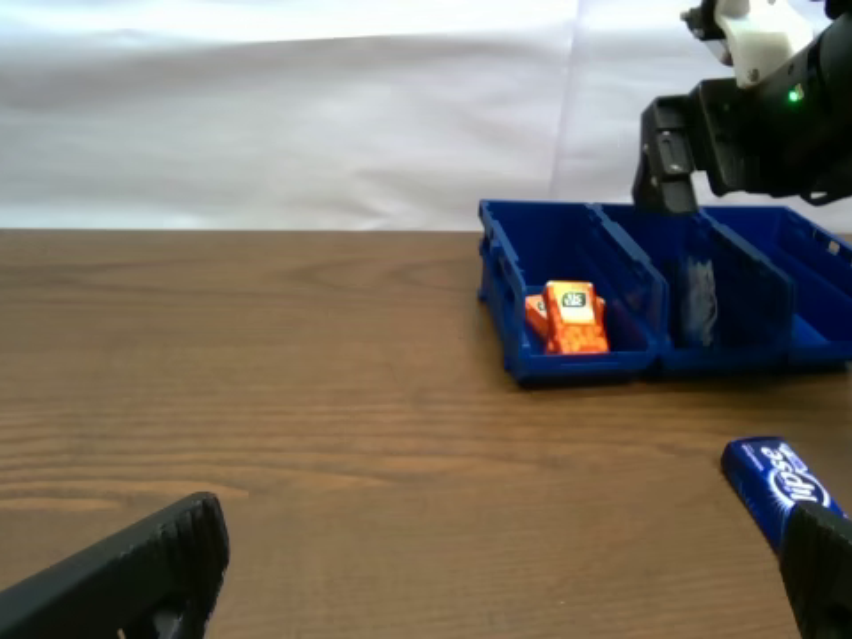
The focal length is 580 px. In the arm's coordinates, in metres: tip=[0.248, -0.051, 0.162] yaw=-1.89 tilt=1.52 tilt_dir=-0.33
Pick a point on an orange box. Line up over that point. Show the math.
Orange box: pixel (577, 334)
Where the gripper would land: below the image
Offset right in the image ≈ 0.055 m
Offset up in the image ≈ 0.282 m
Image right, in the arm's axes = (cos(yaw), sin(yaw)) = (cos(-1.89), sin(-1.89)) = (-0.314, -0.949)
Image up, in the arm's axes = (-sin(yaw), cos(yaw)) = (0.949, -0.314)
Move = offset right × image right + offset up × image up = 0.055 × (-0.314, -0.949) + 0.282 × (0.949, -0.314) = (0.250, -0.141) m
Goal = tip + move = (0.248, -0.051) + (0.250, -0.141) = (0.498, -0.192) m
Length of the move = √(0.250² + (-0.141)²) = 0.287 m
Lined up before moving (within 0.02 m)? 0.287 ≥ 0.02, so no
